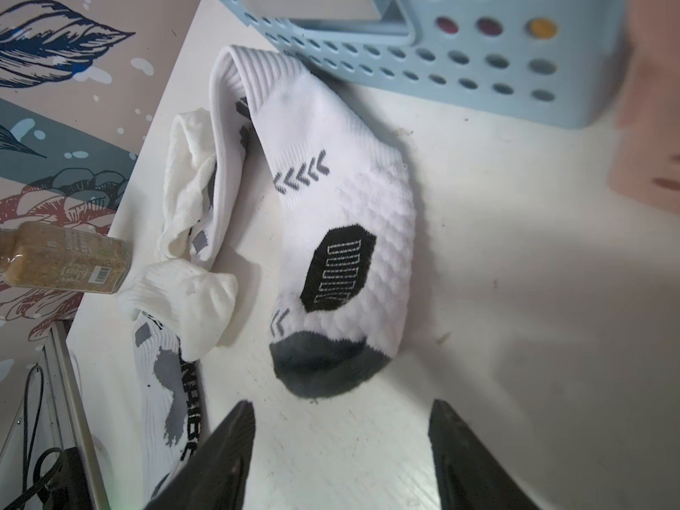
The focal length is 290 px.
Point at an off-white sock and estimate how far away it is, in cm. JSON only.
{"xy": [339, 176], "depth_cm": 16.2}
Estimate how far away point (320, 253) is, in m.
0.17
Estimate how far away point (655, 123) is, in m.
0.07
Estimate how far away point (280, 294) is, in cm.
17.1
